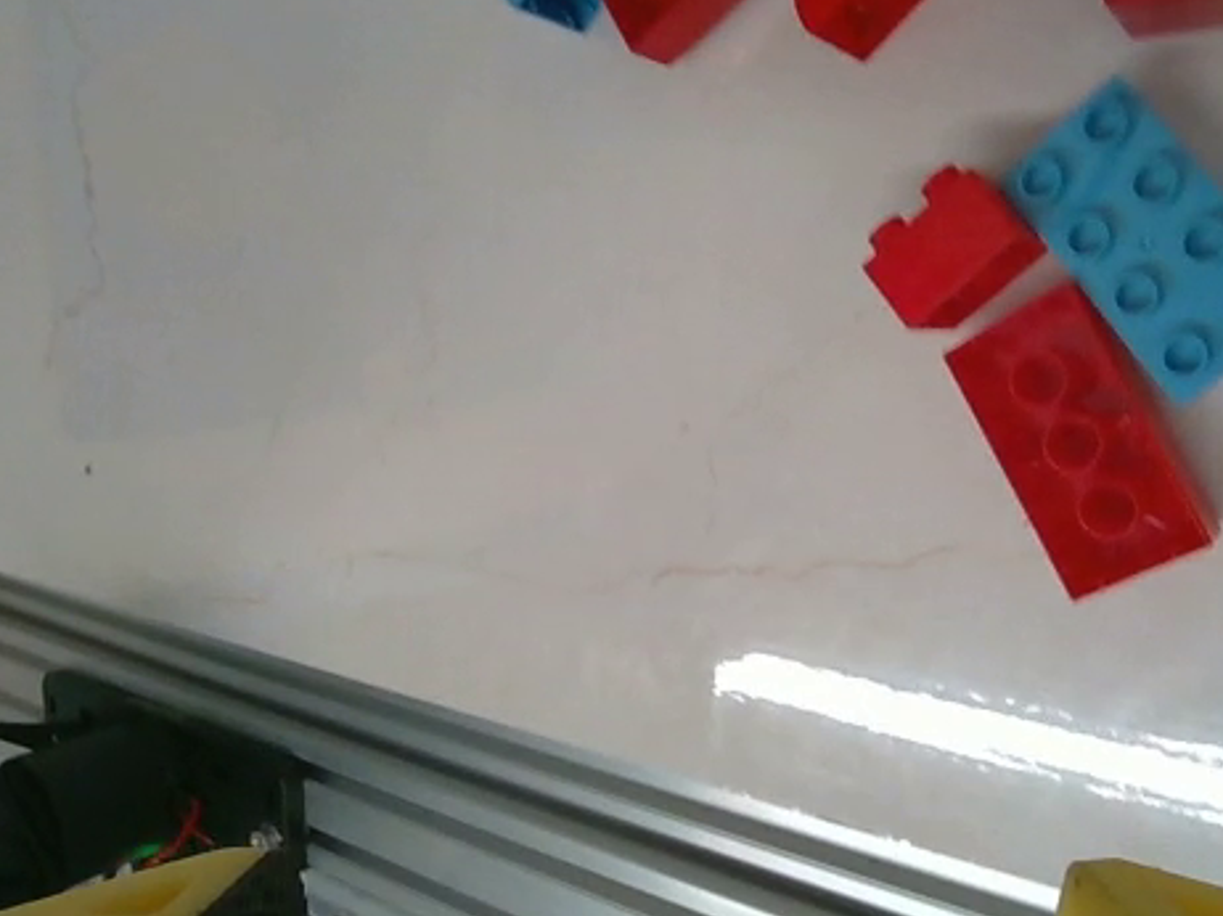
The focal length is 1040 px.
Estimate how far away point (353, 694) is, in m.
0.42
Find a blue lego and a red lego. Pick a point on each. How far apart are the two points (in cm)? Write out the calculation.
Blue lego: at (1181, 276), depth ≈ 21.2 cm
Red lego: at (1065, 409), depth ≈ 22.7 cm
Difference in the image plane ≈ 3.1 cm
Depth difference = 22.7 − 21.2 = 1.5 cm
Distance = √(difference in the image plane² + depth difference²) = √(3.1² + 1.5²) = 3.4 cm
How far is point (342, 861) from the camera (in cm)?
43.8
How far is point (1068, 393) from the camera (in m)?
0.23
